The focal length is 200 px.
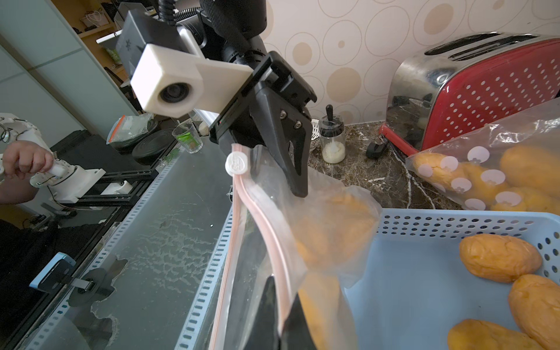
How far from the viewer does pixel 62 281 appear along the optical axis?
18.03 inches

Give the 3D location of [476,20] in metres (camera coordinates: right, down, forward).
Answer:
(0.465, -0.336, 0.459)

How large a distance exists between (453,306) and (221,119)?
15.65 inches

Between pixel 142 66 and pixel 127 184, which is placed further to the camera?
pixel 127 184

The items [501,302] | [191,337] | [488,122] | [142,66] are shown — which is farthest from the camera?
[488,122]

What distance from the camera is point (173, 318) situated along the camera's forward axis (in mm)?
383

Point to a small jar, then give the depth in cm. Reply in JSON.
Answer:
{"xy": [332, 142], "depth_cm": 49.4}

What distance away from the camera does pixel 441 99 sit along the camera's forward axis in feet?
1.145

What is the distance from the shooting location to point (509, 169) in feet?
0.905

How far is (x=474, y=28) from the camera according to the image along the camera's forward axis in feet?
1.538

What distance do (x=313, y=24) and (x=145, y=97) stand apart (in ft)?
1.815

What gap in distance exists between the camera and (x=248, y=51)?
8.20 inches

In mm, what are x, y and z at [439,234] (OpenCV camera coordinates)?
(264, 93, 321)

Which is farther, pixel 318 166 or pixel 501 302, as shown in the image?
pixel 318 166

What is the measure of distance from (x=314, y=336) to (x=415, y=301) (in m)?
0.301

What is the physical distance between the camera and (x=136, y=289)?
1.464 ft

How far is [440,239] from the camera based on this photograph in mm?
326

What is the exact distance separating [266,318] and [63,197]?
1.056 metres
